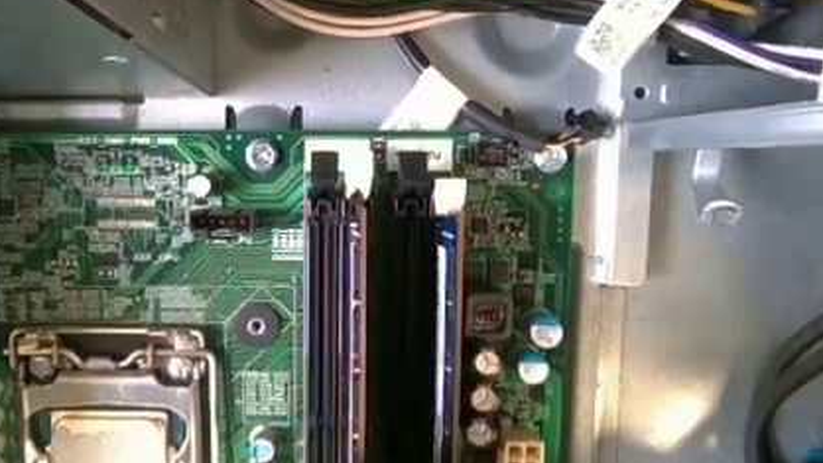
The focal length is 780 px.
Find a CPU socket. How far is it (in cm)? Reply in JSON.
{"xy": [117, 400], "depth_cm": 19.9}
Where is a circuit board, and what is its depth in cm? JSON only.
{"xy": [8, 357], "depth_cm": 20.1}
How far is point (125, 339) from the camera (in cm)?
19.9
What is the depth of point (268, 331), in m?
0.199
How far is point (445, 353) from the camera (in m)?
0.177
